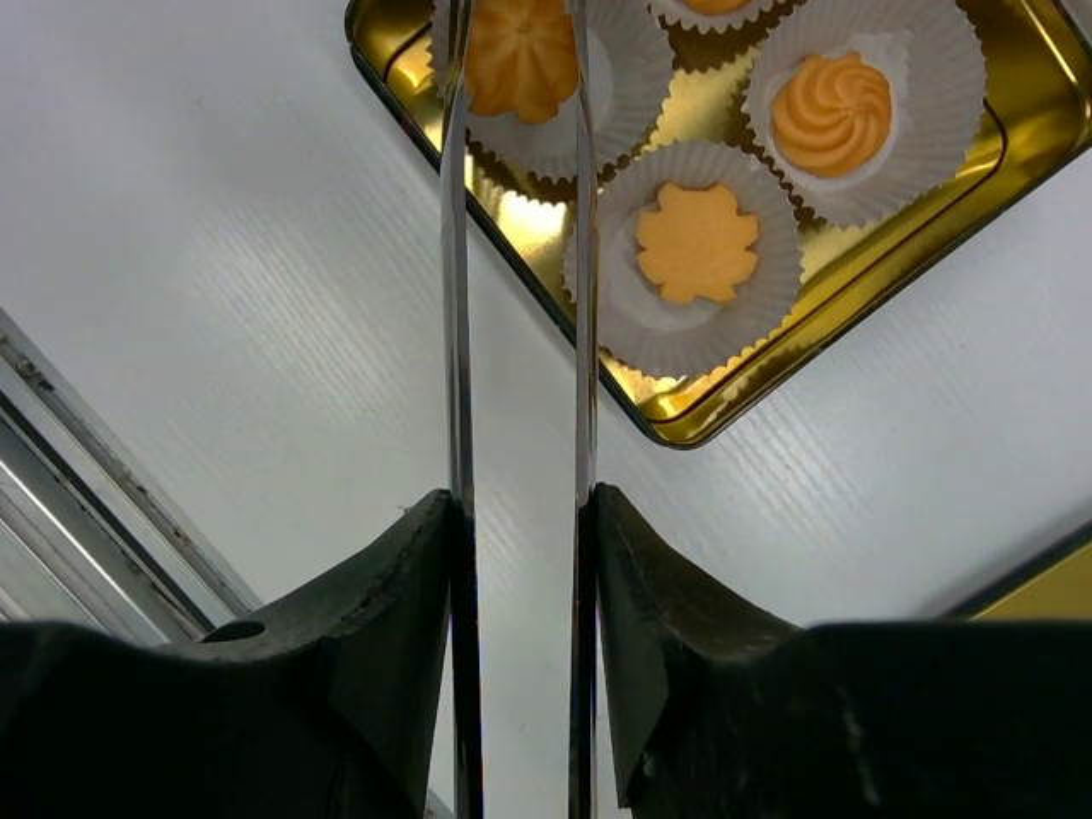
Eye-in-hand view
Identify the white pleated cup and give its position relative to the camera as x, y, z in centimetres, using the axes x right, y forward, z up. (4.7, 23.9, 2.9)
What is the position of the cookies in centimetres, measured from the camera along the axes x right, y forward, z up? (5.2, 23.4, 6.0)
